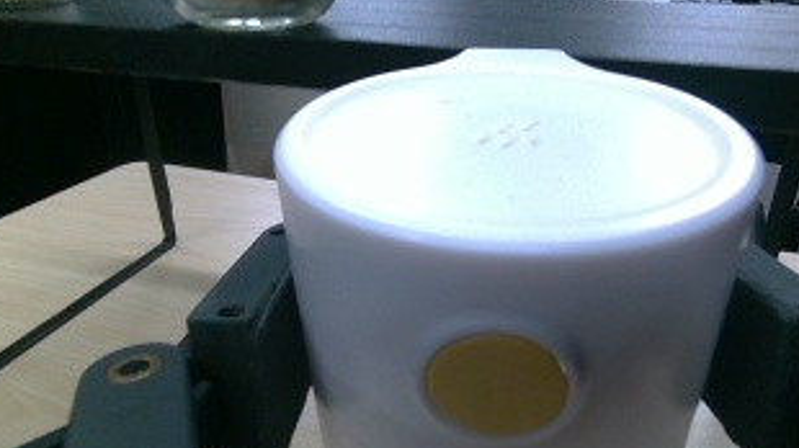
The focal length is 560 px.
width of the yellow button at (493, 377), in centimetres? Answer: 1.5 centimetres.
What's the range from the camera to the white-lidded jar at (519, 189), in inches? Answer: 2.4 inches.
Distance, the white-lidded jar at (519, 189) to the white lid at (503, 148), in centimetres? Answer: 1.0 centimetres.
